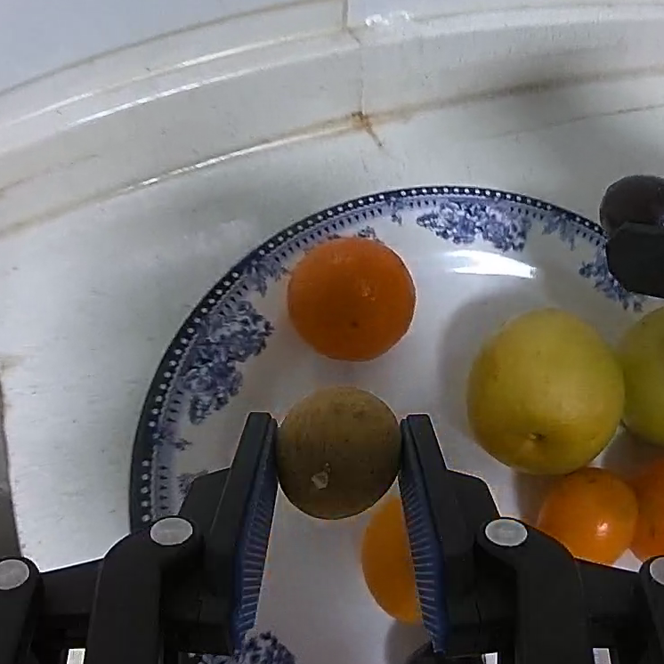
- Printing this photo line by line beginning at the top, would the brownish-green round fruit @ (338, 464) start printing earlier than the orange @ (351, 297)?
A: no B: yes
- A
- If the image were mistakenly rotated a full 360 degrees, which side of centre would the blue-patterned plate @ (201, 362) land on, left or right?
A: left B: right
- A
